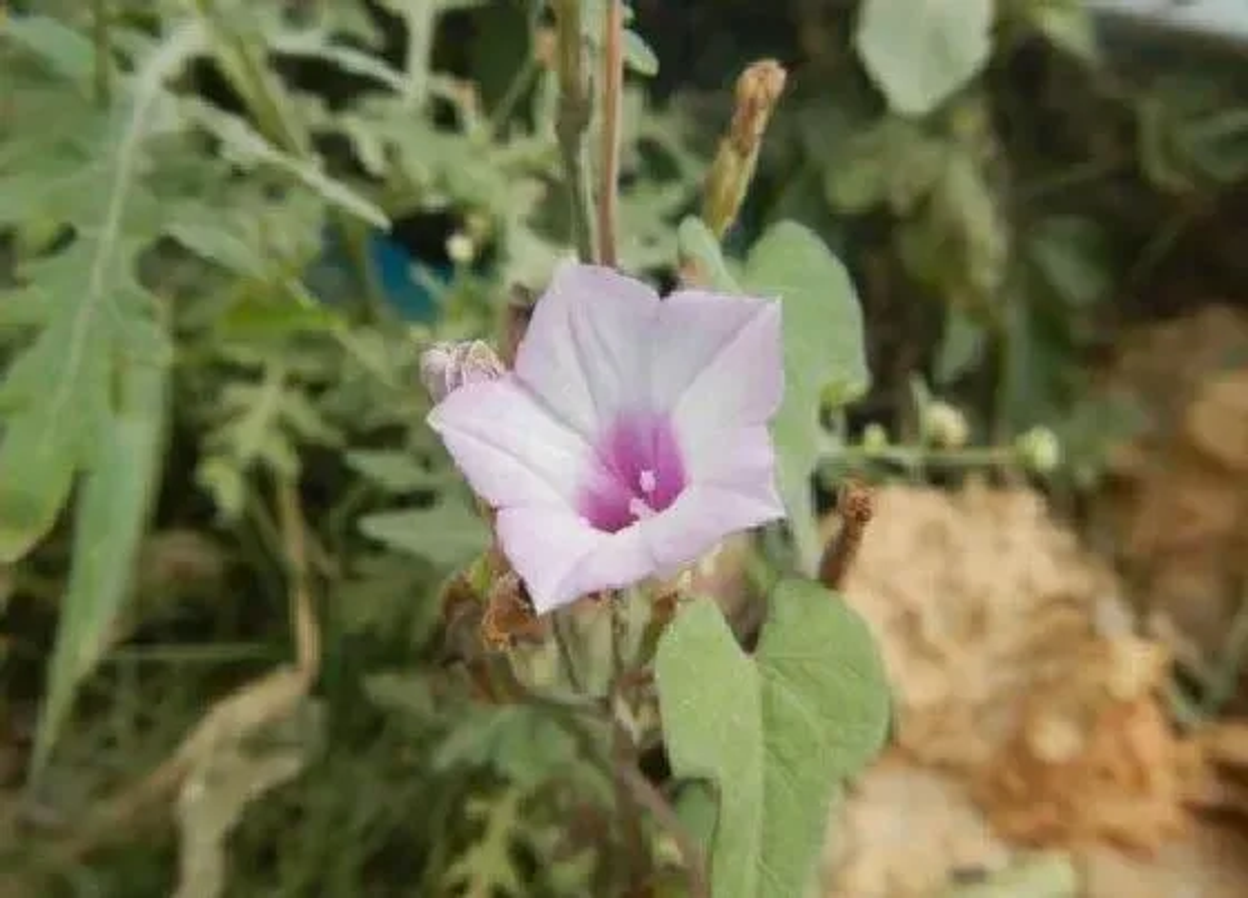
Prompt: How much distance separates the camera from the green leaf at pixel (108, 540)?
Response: 0.392 m.

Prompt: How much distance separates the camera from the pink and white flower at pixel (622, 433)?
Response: 0.302 m.

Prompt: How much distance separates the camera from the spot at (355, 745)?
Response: 0.420 m.

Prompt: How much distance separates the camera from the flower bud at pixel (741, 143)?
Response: 0.323 m.

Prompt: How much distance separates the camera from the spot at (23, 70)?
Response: 0.395 m.

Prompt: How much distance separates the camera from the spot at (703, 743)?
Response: 0.299 m.

